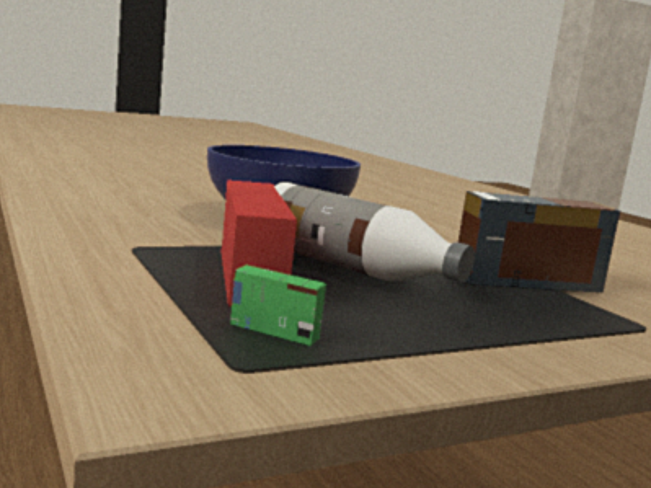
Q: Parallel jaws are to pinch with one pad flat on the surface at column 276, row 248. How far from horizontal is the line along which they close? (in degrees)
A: 0
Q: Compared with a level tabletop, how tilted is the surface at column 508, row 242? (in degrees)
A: 90
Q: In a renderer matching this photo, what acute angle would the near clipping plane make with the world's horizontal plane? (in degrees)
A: 77
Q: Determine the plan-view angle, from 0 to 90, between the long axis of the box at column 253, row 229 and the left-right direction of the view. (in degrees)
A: 79
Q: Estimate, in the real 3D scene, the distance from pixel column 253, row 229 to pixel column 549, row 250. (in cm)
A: 28.9
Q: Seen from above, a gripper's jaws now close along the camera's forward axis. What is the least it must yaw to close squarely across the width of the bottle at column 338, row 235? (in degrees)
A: 37
